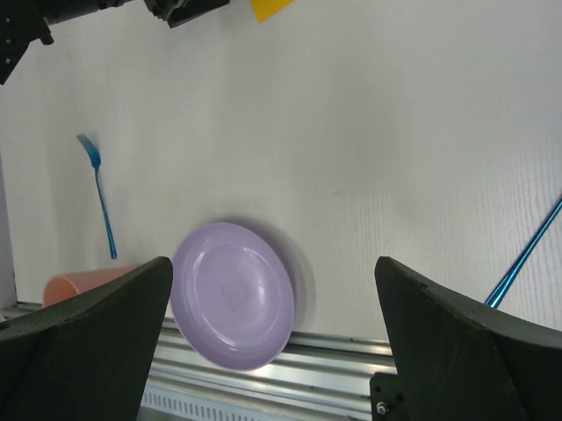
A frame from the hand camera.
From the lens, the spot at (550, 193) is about 0.314 m away.
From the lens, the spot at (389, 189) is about 0.376 m away.
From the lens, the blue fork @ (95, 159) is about 0.576 m away.
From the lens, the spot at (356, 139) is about 0.387 m away.
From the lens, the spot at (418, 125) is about 0.358 m away.
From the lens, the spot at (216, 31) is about 0.454 m away.
